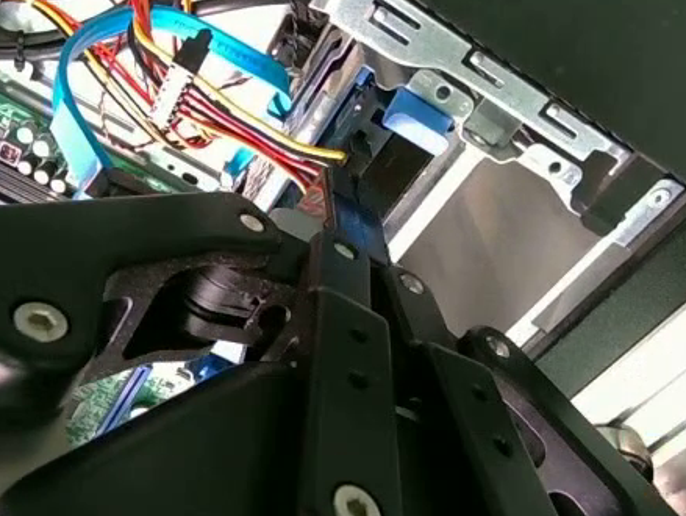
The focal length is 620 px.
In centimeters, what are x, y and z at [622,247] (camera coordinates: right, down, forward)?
(7.3, -0.3, 16.6)

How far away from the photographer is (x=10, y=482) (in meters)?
0.064

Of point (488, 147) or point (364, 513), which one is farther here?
point (488, 147)

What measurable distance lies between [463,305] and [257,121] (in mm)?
138

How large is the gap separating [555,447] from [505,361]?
18 mm

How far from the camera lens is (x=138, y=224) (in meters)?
0.095

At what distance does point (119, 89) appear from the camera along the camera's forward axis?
0.227 meters

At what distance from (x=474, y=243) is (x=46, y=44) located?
0.202 metres

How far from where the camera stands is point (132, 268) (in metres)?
0.088

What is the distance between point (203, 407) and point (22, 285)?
2.7 centimetres

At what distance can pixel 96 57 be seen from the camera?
0.225 meters

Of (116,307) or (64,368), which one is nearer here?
(64,368)

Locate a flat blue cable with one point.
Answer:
[80, 41]

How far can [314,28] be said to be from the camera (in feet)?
0.870

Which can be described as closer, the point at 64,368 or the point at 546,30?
the point at 64,368

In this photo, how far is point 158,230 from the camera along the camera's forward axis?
0.096 m

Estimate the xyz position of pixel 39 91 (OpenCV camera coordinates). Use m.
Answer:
(-0.155, -0.085, 0.303)

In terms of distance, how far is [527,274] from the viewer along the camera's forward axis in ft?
0.727
